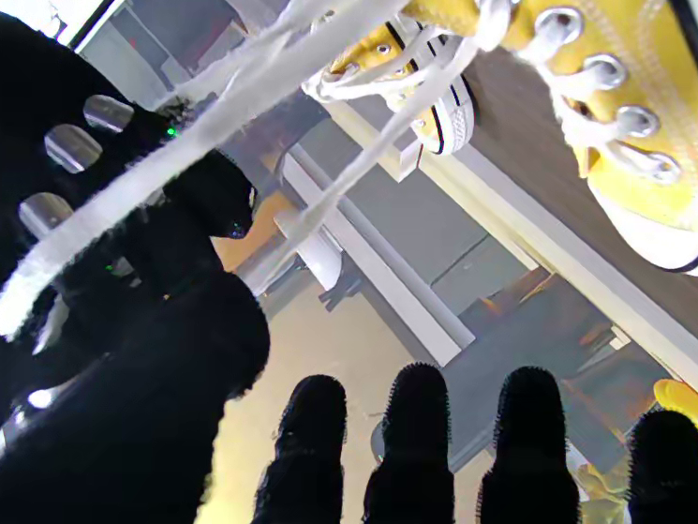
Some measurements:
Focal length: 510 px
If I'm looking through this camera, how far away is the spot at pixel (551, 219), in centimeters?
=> 47.2 centimeters
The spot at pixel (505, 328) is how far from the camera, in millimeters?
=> 469 millimeters
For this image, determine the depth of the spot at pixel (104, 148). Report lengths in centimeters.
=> 14.9 centimeters
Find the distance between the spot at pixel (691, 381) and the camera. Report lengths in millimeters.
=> 365 millimeters
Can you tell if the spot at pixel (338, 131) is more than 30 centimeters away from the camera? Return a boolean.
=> true
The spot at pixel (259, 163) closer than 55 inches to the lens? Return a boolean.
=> true
